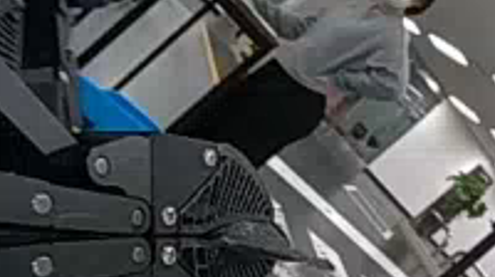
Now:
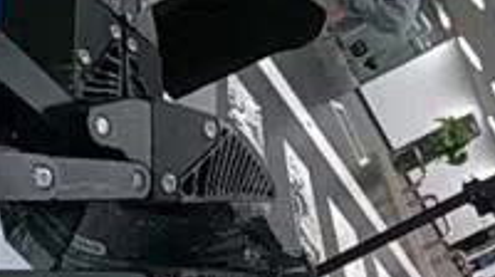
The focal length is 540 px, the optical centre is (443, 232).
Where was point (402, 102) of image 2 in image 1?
[411, 171]
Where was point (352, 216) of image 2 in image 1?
out of view
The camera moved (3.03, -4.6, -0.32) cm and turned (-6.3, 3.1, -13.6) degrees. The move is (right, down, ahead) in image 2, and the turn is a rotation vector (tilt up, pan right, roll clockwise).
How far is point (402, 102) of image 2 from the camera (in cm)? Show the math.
In image 1: (411, 171)
Lens distortion: small
Corrected for the turn = (411, 171) rotated by (6.3, -3.1, 13.6) degrees = (404, 101)
Parallax in x = 404 - 402 = 2 px, too small to triangulate
Depth ≈ 779.1 cm
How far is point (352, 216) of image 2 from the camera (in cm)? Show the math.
In image 1: out of view, so can't triangulate
Depth ≈ 555.4 cm
